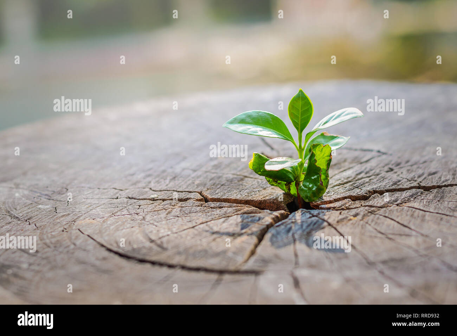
Input: The green leaf at (260, 125) — depth in millimeters? Use a full sentence.
Output: The distance between the lens and the green leaf at (260, 125) is 370 millimetres.
Input: Let me know the depth of the spot at (304, 241). Report lengths in millimeters. Use a full sentence.
Output: The camera sees the spot at (304, 241) at a depth of 331 millimetres.
Input: Looking at this photo, what's the depth of the spot at (375, 216) in millimeters? Use a full sentence.
Output: The camera sees the spot at (375, 216) at a depth of 354 millimetres.
Input: what depth is the spot at (323, 215) at
Report lengths in millimeters. Use a full sentence.
Output: The depth of the spot at (323, 215) is 357 millimetres.
Input: Judging from the image, how far is the spot at (274, 232) from the green leaf at (260, 125) in millimeters? Use a full sentence.
Output: The distance separating the spot at (274, 232) and the green leaf at (260, 125) is roughly 80 millimetres.
Input: distance camera the spot at (274, 232)
Report lengths in millimeters. Use a full sentence.
Output: From where the picture was taken, the spot at (274, 232) is about 342 millimetres away.
